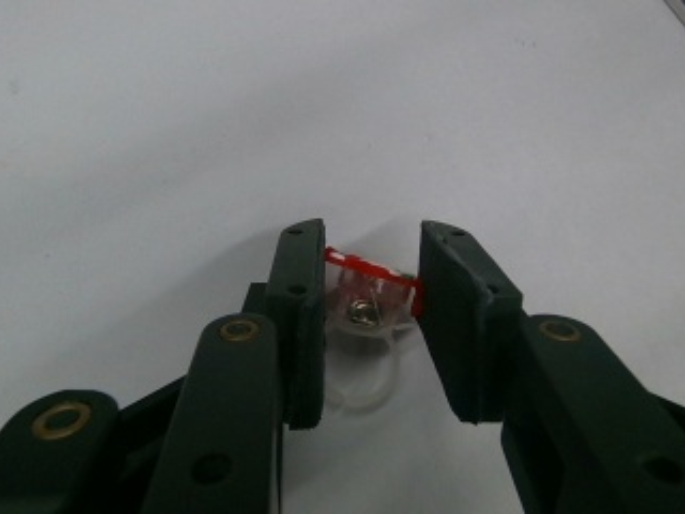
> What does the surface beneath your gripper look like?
It is a plain, smooth, whitish-grey surface.
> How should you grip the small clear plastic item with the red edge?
Gently, without squeezing too hard
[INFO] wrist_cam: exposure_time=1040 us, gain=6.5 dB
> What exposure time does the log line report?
1040 us
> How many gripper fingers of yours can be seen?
Two
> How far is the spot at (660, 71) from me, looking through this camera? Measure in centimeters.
14.6 centimeters
